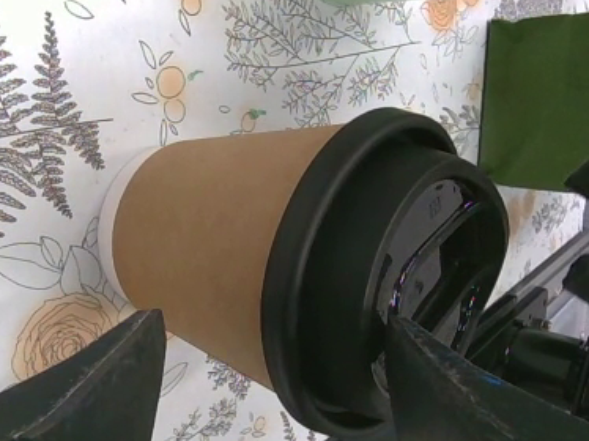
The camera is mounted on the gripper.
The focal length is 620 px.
**Question:** From where this photo was taken, how far away is the cup near (x=277, y=246)? Report lengths in metres. Round it.
**Answer:** 0.14 m

**Question:** Width across the cup near (x=277, y=246), please. Report lengths in metres. Round it.
**Answer:** 0.11 m

**Question:** I want to know how far the green paper bag is from the camera. Report lengths in metres. Round it.
**Answer:** 0.38 m

